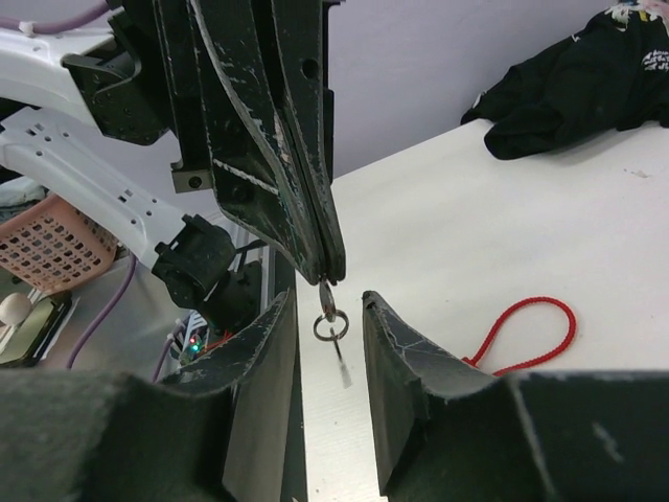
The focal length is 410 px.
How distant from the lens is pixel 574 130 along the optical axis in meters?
0.490

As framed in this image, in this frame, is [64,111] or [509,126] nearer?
[64,111]

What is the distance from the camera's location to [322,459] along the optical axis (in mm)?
364

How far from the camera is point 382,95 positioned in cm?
70.0

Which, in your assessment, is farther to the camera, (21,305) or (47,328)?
(21,305)

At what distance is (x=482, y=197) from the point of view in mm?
533

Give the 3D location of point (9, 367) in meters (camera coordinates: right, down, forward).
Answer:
(-0.522, 0.186, 0.650)

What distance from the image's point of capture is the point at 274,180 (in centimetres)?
15.4

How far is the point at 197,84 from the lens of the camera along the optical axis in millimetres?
164

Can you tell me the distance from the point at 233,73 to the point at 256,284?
0.449 m

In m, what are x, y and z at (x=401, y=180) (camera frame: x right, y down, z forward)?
(0.105, -0.112, 0.635)

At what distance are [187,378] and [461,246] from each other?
1.474 ft

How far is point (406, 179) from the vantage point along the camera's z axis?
63.3cm

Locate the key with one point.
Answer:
(326, 296)

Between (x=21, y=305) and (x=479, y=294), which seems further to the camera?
(x=21, y=305)

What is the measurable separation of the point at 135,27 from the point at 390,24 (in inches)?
19.63

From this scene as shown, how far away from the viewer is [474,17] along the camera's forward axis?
2.088 ft

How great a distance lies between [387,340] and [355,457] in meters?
0.302
